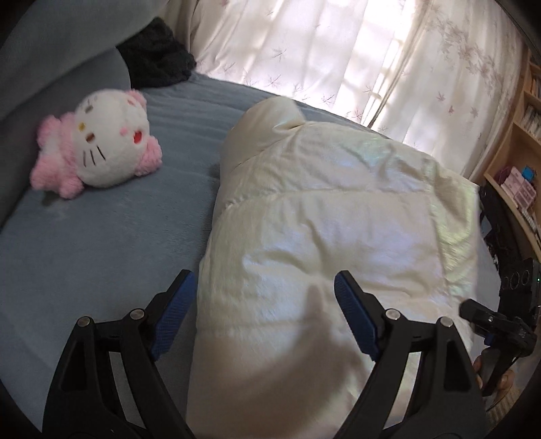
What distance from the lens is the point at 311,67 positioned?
98.0 centimetres

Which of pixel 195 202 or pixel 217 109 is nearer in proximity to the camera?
pixel 195 202

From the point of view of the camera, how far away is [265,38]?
0.872 meters

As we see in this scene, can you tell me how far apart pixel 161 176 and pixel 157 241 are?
0.475 feet

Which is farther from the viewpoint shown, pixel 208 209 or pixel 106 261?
pixel 208 209

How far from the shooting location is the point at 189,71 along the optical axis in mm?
830

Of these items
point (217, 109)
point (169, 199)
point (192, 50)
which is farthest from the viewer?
point (192, 50)

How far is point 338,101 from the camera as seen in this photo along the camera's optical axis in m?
1.112

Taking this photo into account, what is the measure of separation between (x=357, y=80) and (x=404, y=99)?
369mm

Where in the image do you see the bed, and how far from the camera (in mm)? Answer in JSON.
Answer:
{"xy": [101, 243], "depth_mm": 218}

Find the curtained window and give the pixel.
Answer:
[338,51]

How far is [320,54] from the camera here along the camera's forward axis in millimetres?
923

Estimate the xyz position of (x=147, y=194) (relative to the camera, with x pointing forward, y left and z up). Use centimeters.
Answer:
(30.4, 19.8, 3.5)

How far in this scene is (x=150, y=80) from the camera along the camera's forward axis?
26.29 inches

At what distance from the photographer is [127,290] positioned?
0.638 ft

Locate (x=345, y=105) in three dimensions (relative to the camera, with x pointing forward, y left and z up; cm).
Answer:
(112.5, -49.0, 70.0)

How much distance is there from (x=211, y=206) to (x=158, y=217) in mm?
87

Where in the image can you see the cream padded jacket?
(325, 230)

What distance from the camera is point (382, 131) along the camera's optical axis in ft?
3.922

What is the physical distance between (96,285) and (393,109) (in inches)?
63.18
